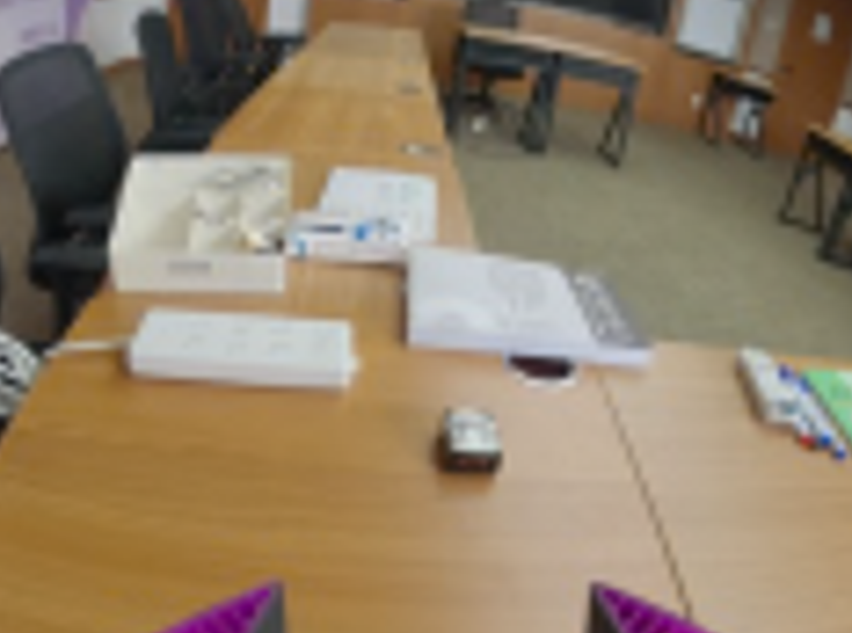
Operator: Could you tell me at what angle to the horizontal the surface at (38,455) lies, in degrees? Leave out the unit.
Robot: 0
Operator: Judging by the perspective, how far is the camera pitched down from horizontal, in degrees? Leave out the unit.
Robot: 31
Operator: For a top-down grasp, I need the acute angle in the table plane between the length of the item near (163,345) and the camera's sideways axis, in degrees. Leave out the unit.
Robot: 5
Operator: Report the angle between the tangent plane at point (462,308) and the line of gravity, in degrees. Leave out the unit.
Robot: 89
